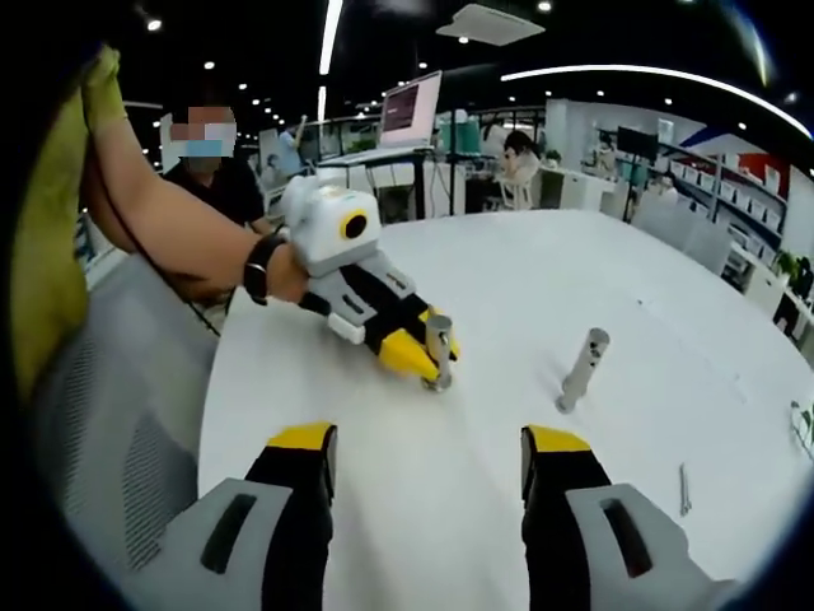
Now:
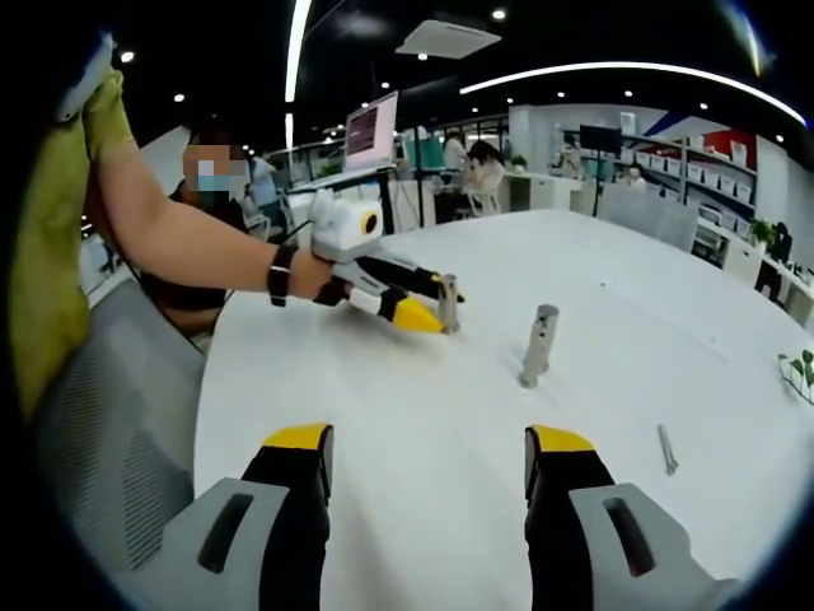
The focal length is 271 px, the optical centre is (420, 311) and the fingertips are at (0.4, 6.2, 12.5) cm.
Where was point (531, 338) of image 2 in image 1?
[577, 364]
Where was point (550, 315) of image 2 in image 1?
[600, 341]
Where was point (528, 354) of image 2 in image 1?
[570, 378]
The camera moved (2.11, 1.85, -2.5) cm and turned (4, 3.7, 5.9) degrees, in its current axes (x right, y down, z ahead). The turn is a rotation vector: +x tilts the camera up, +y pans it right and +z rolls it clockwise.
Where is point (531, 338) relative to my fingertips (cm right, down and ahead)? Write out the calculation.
Match in image 1: (577, 364)
Lens distortion: too large to triangulate
Depth ~ 21.0 cm
Right of the camera ~ 9.2 cm
Down from the camera ~ 2.3 cm
From the fingertips = (right, down, depth) - fingertips = (9.2, 2.3, 21.0) - (0.4, 6.2, 12.5) = (8.8, -3.9, 8.5) cm
Would the fingertips close on that exact spot? no
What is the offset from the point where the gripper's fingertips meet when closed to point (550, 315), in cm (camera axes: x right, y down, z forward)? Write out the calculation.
Match in image 1: (600, 341)
Lens distortion: too large to triangulate
Depth ~ 20.5 cm
Right of the camera ~ 10.7 cm
Down from the camera ~ 0.3 cm
From the fingertips = (right, down, depth) - fingertips = (10.7, 0.3, 20.5) - (0.4, 6.2, 12.5) = (10.3, -5.9, 8.0) cm
Would the fingertips close on that exact spot? no
